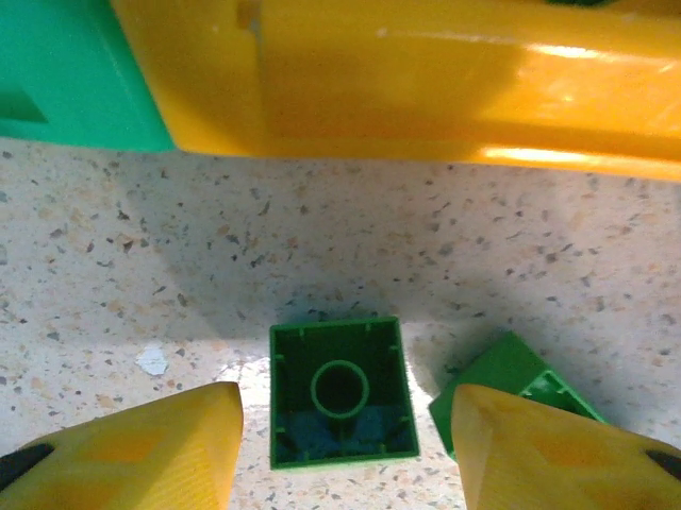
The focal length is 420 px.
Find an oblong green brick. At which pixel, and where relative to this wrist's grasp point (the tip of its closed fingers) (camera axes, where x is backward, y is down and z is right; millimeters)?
(505, 377), offset (-7, -4, 39)

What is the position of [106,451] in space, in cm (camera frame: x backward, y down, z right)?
(-6.5, 3.1, -3.7)

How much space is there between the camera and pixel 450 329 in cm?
11.4

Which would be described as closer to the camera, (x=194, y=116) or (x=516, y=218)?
(x=194, y=116)

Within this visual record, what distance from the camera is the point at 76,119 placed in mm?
62

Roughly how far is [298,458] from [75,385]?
0.07 meters

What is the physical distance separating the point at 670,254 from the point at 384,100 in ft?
0.33

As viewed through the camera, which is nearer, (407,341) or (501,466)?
(501,466)

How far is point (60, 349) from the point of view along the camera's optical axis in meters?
0.11

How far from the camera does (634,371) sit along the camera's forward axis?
12.1 centimetres

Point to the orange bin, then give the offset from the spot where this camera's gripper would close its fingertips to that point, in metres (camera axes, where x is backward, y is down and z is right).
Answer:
(426, 85), offset (0.035, -0.058, 0.011)

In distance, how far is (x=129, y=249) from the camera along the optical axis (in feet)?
0.34

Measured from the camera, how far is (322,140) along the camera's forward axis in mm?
66

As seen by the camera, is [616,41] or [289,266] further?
[289,266]

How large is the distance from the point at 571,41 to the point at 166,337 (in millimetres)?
107

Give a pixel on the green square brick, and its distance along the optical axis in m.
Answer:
(341, 393), 0.099 m

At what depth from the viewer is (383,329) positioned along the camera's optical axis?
101 millimetres

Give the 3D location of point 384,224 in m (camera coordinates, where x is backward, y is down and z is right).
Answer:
(-0.105, -0.007, 0.011)

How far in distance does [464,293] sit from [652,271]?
2.10 inches

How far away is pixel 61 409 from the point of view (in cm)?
11.3

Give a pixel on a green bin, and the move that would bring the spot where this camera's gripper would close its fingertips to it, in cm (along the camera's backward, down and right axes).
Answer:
(59,85), offset (3.7, -5.8, -4.0)
